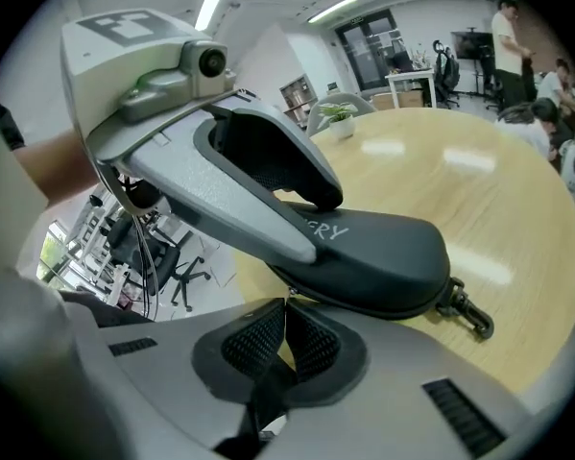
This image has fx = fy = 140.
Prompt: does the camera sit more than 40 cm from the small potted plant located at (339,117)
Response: no

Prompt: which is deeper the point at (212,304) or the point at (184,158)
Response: the point at (212,304)

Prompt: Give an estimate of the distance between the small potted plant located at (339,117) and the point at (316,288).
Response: 36.5 cm

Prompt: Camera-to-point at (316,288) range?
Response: 8.1 cm

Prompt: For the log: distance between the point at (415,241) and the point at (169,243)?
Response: 217.9 cm

